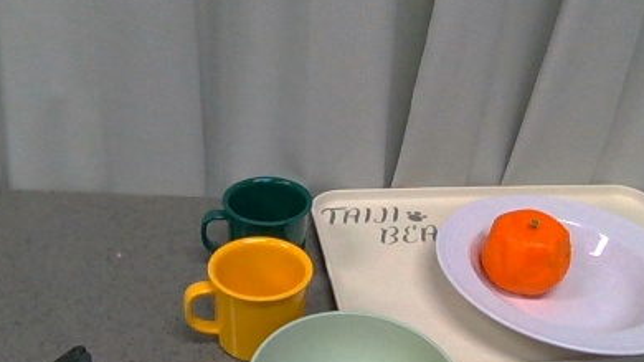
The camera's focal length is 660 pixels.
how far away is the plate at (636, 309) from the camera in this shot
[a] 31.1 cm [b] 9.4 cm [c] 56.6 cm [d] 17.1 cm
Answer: c
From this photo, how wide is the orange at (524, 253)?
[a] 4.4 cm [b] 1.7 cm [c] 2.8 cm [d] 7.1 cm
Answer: d
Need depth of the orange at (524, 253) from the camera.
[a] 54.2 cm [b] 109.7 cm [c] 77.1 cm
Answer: a
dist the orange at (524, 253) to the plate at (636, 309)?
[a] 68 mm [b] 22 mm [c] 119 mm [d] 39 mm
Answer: c
